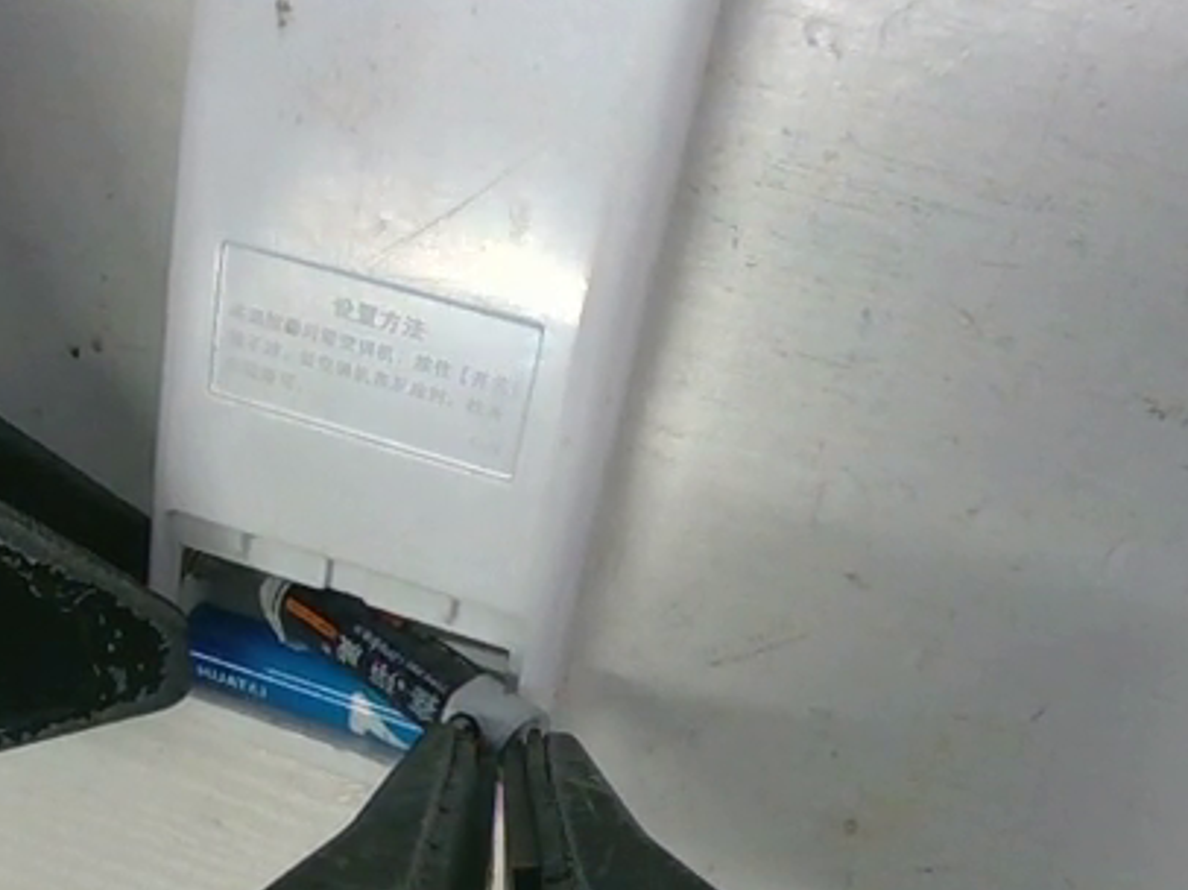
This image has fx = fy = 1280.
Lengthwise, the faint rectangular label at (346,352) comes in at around 3.8 cm.
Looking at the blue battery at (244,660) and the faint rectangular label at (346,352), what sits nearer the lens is the faint rectangular label.
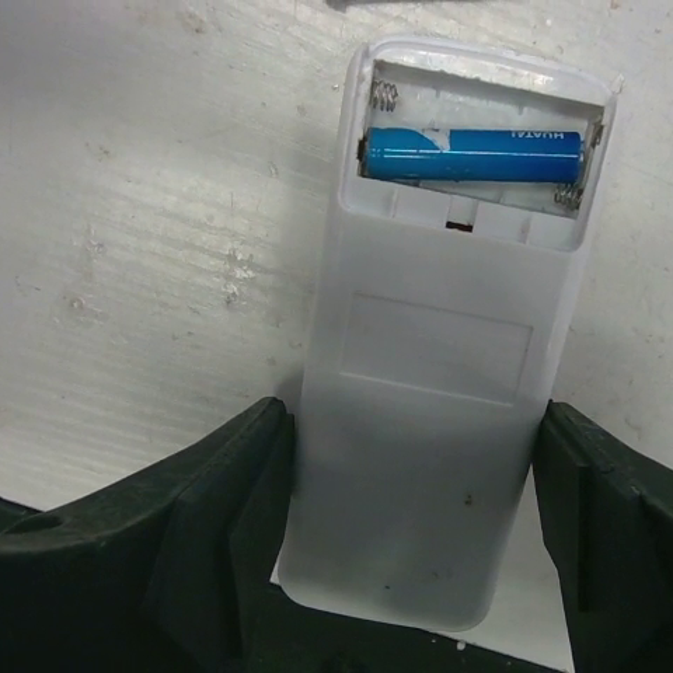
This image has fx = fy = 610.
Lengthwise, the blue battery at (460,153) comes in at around 4.3 cm.
